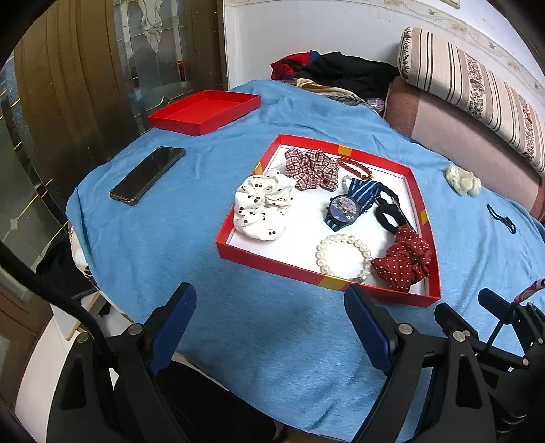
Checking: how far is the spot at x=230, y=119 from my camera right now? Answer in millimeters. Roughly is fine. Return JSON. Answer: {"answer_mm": 462}
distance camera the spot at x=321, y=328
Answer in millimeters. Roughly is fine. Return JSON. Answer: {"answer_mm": 183}
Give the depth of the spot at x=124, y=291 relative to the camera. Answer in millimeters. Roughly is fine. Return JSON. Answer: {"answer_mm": 205}
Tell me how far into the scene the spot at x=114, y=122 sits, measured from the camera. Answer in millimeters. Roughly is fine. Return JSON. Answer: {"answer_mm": 570}
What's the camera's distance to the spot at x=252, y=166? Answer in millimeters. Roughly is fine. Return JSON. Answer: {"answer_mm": 336}
